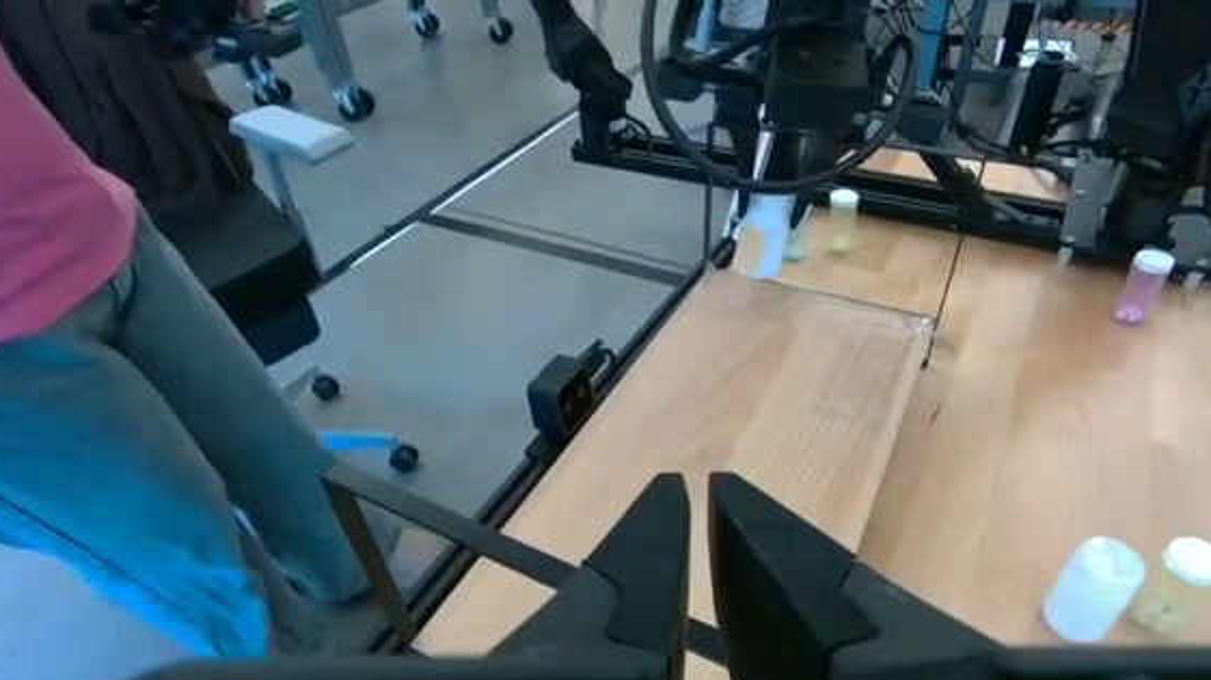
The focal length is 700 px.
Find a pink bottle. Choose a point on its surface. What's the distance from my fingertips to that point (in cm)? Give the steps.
Where the fingertips would meet: pixel (707, 503), depth ≈ 10.9 cm
Pink bottle: pixel (1140, 283), depth ≈ 58.5 cm
Ahead = object depth − fingertip depth = 58.5 − 10.9 = 47.6 cm
Right of the fingertips ≈ 41.5 cm
Down from the fingertips ≈ -10.4 cm
Total distance = √(ahead² + right² + down²) = √(47.6² + 41.5² + (-10.4)²) = 64.0 cm
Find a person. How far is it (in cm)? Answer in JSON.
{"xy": [104, 348], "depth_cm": 76.1}
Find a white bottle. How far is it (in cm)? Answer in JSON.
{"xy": [1091, 588], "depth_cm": 36.7}
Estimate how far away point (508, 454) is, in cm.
173.4
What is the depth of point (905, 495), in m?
0.48
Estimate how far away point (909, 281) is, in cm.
68.0
